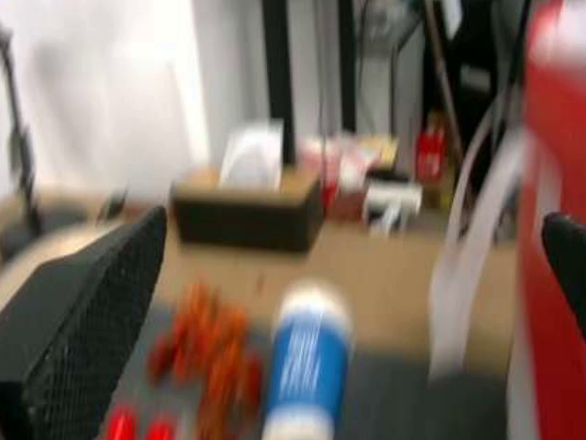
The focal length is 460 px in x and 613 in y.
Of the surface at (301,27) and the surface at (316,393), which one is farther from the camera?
surface at (301,27)
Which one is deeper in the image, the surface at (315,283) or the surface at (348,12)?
surface at (348,12)
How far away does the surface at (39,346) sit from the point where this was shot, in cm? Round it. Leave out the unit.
7
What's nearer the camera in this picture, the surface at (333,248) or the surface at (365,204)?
surface at (333,248)
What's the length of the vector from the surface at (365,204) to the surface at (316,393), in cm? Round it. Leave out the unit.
76
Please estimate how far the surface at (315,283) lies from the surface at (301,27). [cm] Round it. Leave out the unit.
53
